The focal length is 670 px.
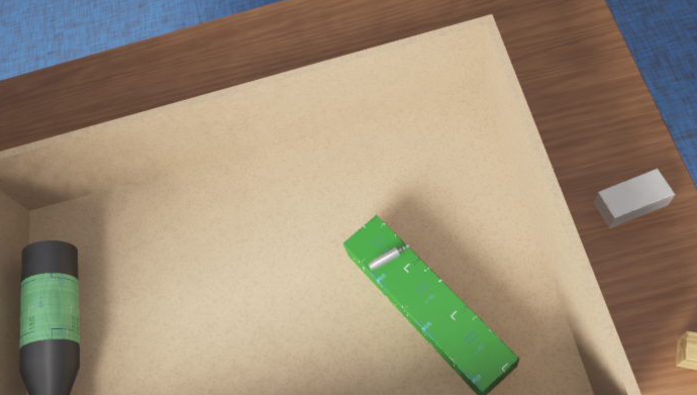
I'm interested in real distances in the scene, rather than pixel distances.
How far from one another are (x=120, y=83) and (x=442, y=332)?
0.554m

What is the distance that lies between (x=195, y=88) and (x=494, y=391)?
52.6 centimetres

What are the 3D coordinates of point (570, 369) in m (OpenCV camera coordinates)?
(0.213, 0.165, 0.645)

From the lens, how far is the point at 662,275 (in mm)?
673

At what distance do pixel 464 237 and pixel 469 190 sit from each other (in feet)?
0.186

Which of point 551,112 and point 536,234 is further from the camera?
point 551,112

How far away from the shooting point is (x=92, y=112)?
2.897ft

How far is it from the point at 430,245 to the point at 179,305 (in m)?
0.287

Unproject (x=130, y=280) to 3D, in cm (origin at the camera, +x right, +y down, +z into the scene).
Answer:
(-25.2, 9.6, 76.3)

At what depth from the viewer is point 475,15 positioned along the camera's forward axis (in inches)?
33.32

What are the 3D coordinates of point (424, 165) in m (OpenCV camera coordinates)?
(0.087, -0.037, 0.765)

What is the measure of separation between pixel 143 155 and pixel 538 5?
514 millimetres

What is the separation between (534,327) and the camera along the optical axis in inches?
26.28

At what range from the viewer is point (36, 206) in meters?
0.823

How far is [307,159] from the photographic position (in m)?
0.794

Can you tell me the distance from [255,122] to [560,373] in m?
0.418

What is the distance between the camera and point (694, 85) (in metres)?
1.552

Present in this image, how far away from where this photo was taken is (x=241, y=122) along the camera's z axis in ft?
2.479

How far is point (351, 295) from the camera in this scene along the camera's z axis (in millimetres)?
712
